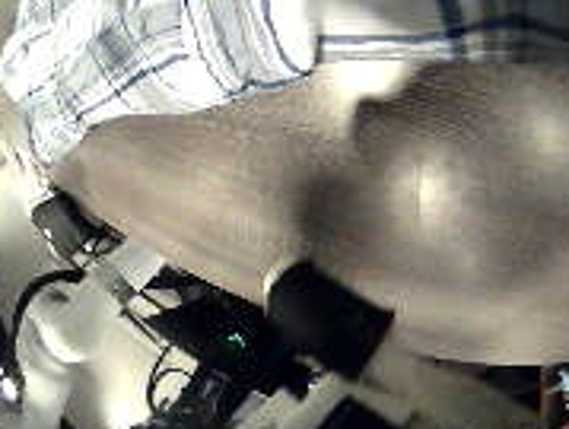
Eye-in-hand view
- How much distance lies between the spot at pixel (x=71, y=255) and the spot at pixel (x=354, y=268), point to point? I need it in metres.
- My estimate is 1.960 metres.
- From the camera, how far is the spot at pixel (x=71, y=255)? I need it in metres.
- That's 1.332 metres.
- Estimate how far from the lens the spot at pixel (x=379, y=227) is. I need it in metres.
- About 0.141 metres from the camera.
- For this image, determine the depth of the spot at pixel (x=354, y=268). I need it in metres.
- Its depth is about 0.174 metres.
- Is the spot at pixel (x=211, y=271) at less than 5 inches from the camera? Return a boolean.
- false
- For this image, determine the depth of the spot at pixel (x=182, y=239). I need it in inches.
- 10.1 inches from the camera.
